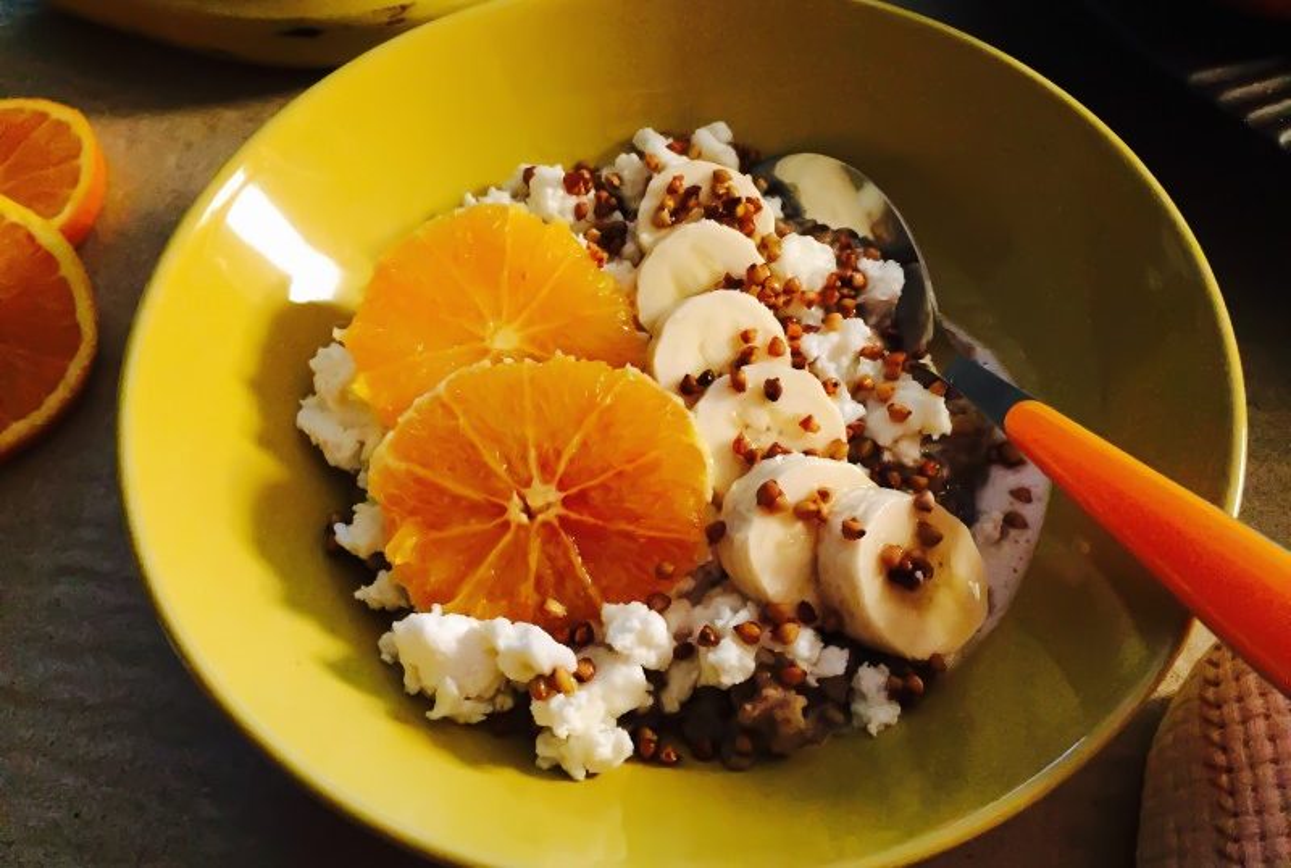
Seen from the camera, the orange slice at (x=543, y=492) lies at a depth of 0.347 m.
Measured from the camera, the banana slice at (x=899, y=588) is 0.340 m away.
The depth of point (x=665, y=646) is 0.338 m.
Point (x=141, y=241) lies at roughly 0.441 m from the camera.
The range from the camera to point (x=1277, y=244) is 0.433 m.
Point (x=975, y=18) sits 0.478 m from the camera.
